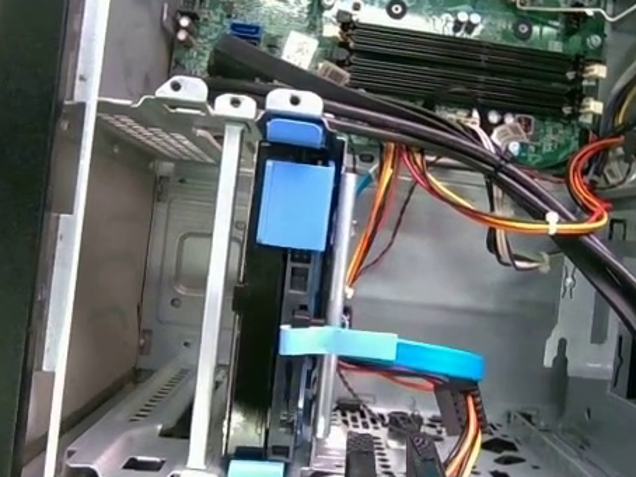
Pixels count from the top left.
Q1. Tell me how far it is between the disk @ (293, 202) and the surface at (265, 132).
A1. 2.4cm.

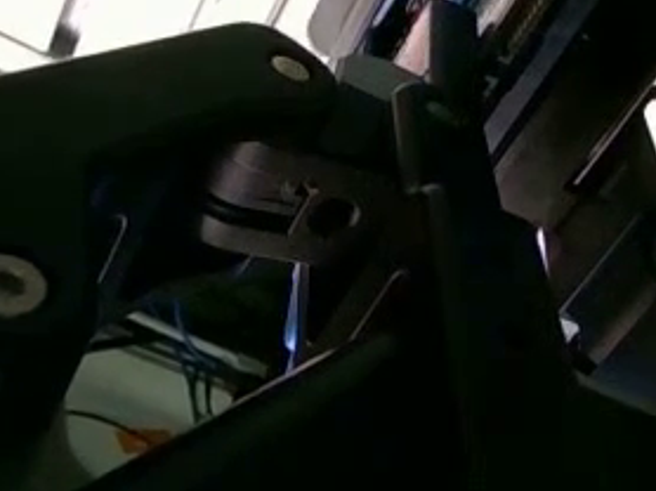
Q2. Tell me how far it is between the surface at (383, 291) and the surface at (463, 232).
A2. 1.2cm.

